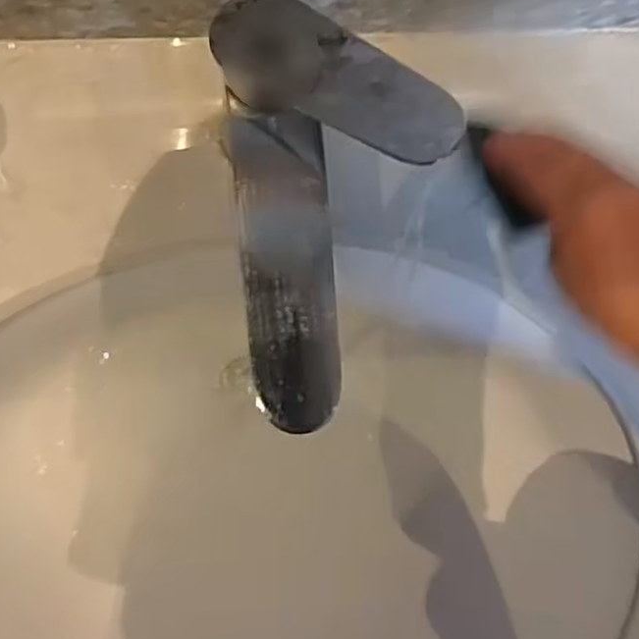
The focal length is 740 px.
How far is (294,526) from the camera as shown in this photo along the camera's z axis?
0.639m

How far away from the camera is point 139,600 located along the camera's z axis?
59.6 centimetres

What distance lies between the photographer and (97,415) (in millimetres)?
606

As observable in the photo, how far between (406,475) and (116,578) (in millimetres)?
242

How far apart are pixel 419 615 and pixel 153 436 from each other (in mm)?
249

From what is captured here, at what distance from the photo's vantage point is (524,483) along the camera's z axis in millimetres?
605

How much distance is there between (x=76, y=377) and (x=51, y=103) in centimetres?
23.2

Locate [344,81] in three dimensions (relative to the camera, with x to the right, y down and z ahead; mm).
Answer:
(10, -98, 292)

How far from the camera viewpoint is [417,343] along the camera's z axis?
24.60 inches

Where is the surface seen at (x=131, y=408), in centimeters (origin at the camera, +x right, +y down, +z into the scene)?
(-15.6, 7.0, 61.8)

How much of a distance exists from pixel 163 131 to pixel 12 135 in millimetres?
97

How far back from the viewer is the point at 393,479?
0.640 meters

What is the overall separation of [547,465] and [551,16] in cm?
33.5

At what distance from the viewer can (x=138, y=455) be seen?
24.30 inches

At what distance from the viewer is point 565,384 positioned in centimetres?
56.2

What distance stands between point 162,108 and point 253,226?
189mm

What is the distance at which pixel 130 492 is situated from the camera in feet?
2.007

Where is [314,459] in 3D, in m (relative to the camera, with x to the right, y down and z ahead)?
(-0.006, 0.114, 0.651)
